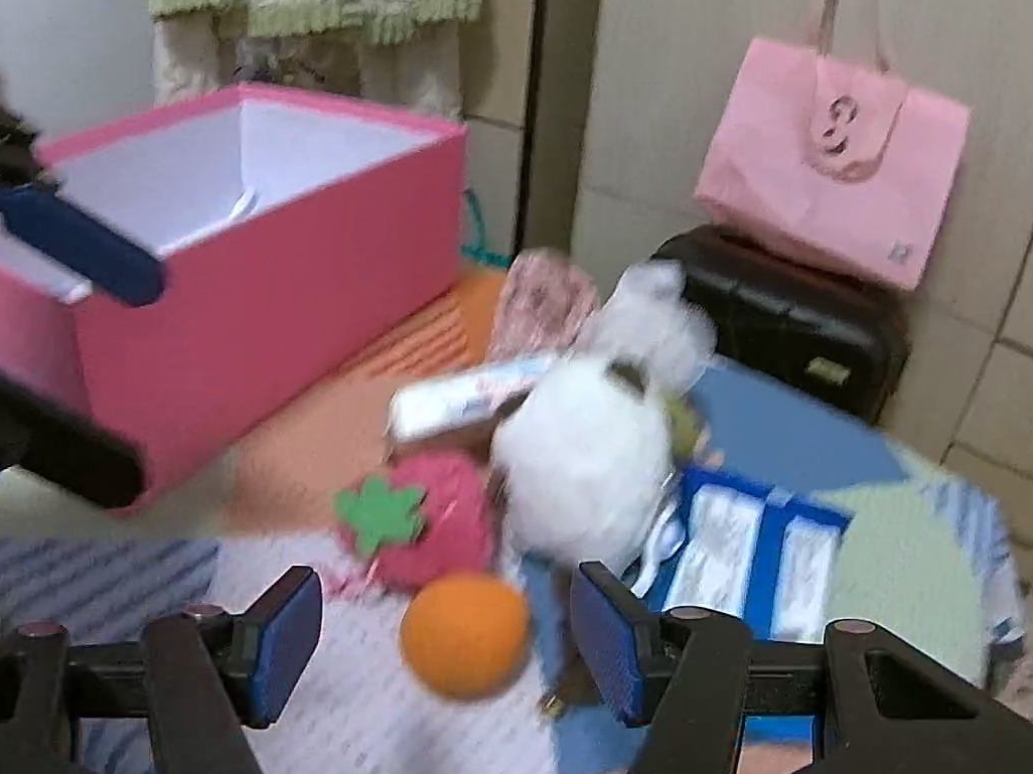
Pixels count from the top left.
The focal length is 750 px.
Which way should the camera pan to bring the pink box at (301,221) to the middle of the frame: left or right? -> Left.
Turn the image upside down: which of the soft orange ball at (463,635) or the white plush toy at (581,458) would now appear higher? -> The soft orange ball.
